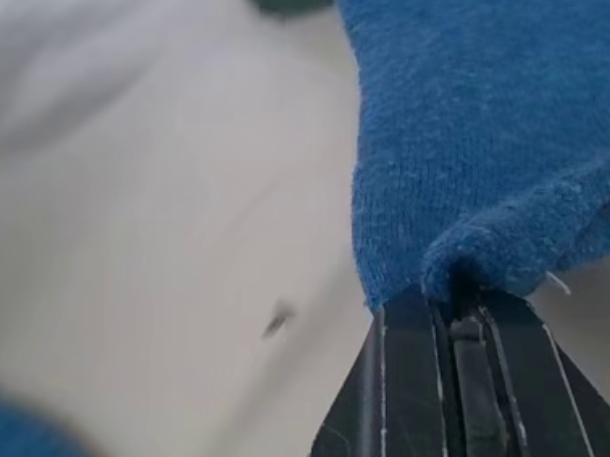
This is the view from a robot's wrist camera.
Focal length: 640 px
> What's the as-the-crow-flies distance from the surface at 499,456 to the surface at 465,226? Round it.
4cm.
> Compute the norm of the vector from the surface at 555,165 to the surface at 84,68. Round it.
20cm.
> From the camera's point of view, how much farther is the surface at 310,352 than the surface at 555,165? Round it.
4cm.
> Please estimate how far the surface at 310,352 lies from the surface at 78,107. Round it.
15cm.
> What's the distance to the surface at 499,456 from the camera position? Round it.
6cm.
